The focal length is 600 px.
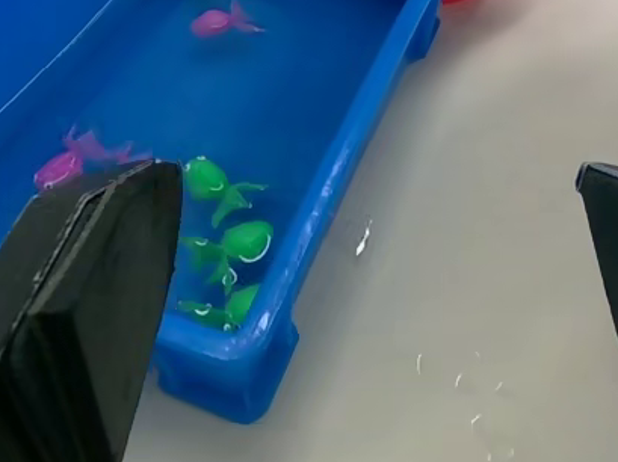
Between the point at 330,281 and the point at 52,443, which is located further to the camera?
the point at 330,281

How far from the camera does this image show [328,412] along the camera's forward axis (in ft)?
0.801

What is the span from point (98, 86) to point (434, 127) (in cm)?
18.5

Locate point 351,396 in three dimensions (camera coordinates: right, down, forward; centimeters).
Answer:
(1.8, 6.9, 24.9)

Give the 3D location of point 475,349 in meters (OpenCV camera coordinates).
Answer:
(0.074, 0.053, 0.263)

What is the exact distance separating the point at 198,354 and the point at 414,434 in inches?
3.97

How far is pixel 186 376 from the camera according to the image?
0.222m

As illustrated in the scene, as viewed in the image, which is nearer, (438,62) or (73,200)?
(73,200)

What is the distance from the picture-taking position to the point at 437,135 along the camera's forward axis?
336 mm

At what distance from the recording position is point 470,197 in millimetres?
312

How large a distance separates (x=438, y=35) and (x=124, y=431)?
0.363m

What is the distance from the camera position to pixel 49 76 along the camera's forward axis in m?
0.315

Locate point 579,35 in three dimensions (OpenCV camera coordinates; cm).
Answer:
(18.9, -13.7, 39.9)

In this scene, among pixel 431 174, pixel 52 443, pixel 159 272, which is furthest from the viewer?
pixel 431 174

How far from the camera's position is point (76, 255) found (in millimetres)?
64

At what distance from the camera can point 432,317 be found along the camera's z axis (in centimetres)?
27.1

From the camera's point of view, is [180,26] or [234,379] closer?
[234,379]

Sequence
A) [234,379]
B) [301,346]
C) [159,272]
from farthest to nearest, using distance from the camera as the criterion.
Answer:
1. [301,346]
2. [234,379]
3. [159,272]

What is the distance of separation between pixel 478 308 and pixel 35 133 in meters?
0.229

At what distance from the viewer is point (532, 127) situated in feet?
1.132

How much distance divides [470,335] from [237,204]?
0.123 metres

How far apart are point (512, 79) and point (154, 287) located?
337 mm

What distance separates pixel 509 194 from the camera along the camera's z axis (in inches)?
12.40
